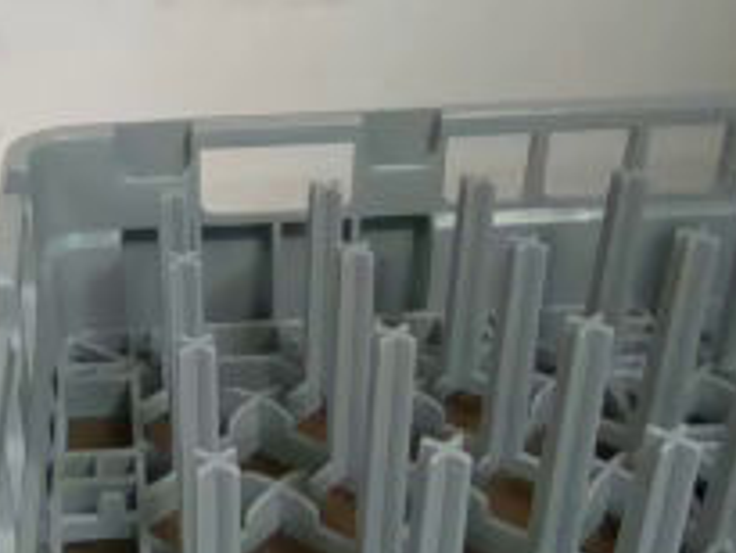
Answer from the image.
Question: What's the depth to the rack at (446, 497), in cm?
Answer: Somewhere near 28 centimetres.

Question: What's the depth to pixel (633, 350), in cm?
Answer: Somewhere near 47 centimetres.

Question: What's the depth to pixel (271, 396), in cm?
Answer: Somewhere near 44 centimetres.

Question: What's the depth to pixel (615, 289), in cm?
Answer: Somewhere near 47 centimetres.

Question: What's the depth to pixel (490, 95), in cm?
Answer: Somewhere near 63 centimetres.

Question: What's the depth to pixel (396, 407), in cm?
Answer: Somewhere near 34 centimetres.

